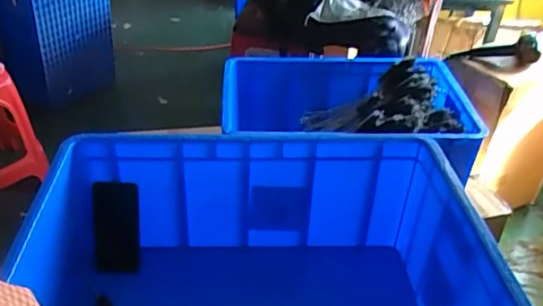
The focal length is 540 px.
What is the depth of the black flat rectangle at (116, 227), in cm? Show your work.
Opposite edges: (114, 181), (117, 274)
Physical size ≈ 16.4 cm
Apparent size = √((117 - 114)² + (274 - 181)²) = 93 px
Depth = focal length × physical size / apparent size = 540 × 16.4 / 93 = 95.2 cm
